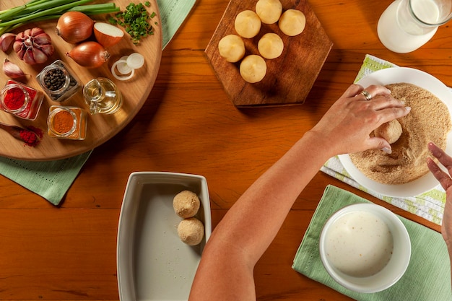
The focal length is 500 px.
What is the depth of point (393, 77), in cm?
81.3
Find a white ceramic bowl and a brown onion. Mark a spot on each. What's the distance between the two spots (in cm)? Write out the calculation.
White ceramic bowl: at (364, 248), depth ≈ 79.6 cm
Brown onion: at (89, 54), depth ≈ 81.1 cm
Difference across the image ≈ 53.8 cm
Depth difference = 81.1 − 79.6 = 1.5 cm
Distance = √(difference across the image² + depth difference²) = √(53.8² + 1.5²) = 53.8 cm
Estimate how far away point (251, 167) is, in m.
0.860
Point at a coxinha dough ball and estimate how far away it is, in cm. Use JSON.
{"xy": [247, 24], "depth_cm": 82.1}
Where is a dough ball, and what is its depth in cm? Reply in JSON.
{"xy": [190, 231], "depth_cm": 80.7}
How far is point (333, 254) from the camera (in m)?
0.796
